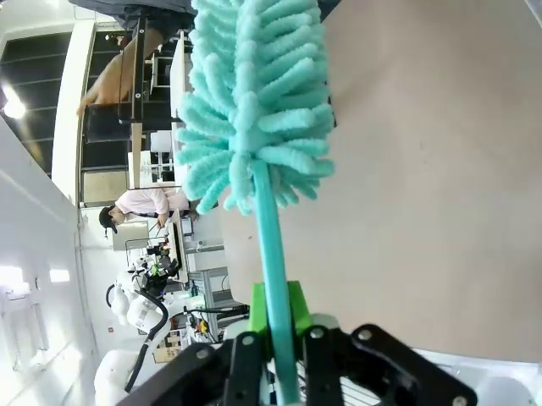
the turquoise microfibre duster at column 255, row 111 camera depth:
5.0 in
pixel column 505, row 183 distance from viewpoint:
10.3 in
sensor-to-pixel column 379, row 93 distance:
16.6 in
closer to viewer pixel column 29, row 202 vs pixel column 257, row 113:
pixel column 257, row 113
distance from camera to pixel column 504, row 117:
9.9 in
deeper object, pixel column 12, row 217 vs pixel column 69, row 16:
pixel column 69, row 16
